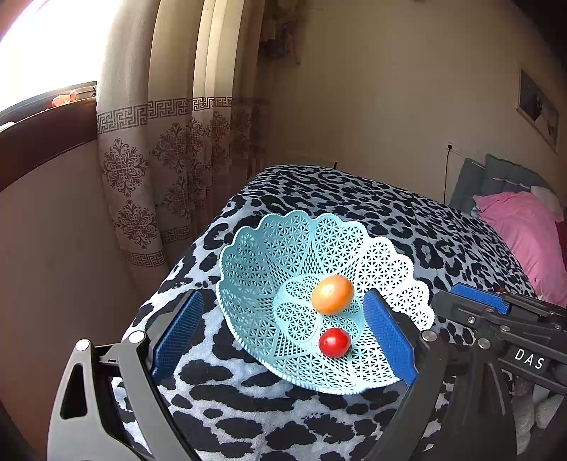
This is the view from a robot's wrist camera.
> Of the two objects the orange fruit at (333, 293) and the red tomato at (333, 341), which is shorter lengthwise in real life?
[A] the orange fruit
[B] the red tomato
B
> Given the location of the red tomato at (333, 341), what camera-frame translation (left/right, up/down, forward/back) would bring the blue lattice basket at (272, 266) to it?
[A] right: 56 millimeters, up: 58 millimeters and back: 76 millimeters
[B] left: 56 millimeters, up: 58 millimeters and back: 76 millimeters
[C] right: 56 millimeters, down: 58 millimeters and back: 76 millimeters
[D] left: 56 millimeters, down: 58 millimeters and back: 76 millimeters
C
> In camera-relative terms, what left/right, up/down and forward/back movement carries the orange fruit at (333, 293) to the position of the blue lattice basket at (272, 266)?
[A] left: 61 millimeters, down: 21 millimeters and forward: 45 millimeters
[B] right: 61 millimeters, up: 21 millimeters and forward: 45 millimeters
[C] right: 61 millimeters, down: 21 millimeters and forward: 45 millimeters
[D] left: 61 millimeters, up: 21 millimeters and forward: 45 millimeters
D
